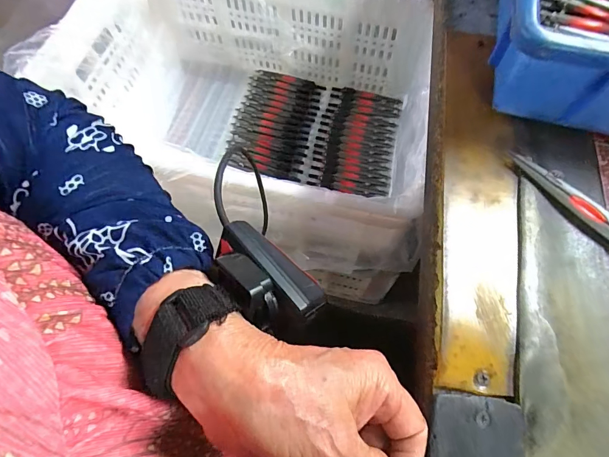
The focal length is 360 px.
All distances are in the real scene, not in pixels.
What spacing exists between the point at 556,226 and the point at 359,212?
0.19 meters

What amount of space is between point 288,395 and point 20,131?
0.671 feet

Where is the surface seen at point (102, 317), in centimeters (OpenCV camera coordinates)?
(-9.6, 4.3, 18.5)

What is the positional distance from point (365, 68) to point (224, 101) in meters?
0.26

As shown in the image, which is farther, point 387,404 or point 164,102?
point 164,102

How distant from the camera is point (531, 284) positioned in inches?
8.54

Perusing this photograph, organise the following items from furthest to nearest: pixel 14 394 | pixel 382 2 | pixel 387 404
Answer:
pixel 382 2 → pixel 387 404 → pixel 14 394

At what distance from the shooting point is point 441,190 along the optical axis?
9.90 inches

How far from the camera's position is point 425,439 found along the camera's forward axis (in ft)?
0.59

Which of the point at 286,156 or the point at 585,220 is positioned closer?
the point at 585,220

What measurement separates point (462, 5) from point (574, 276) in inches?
10.13

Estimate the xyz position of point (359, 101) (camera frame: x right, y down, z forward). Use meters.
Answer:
(0.104, -0.230, 0.653)

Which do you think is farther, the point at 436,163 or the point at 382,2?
the point at 382,2

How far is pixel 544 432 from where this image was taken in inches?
7.32

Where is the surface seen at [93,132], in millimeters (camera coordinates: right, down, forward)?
(-129, -60, 240)

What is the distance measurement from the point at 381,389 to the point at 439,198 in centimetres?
13.8

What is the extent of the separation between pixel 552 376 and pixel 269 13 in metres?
0.59

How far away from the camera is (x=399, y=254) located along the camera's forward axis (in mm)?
435

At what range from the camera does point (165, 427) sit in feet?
0.66

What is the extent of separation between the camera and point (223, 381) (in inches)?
5.98

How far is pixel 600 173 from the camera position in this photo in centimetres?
24.8

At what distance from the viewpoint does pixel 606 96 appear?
221 millimetres

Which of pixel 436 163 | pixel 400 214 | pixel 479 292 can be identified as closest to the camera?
pixel 479 292
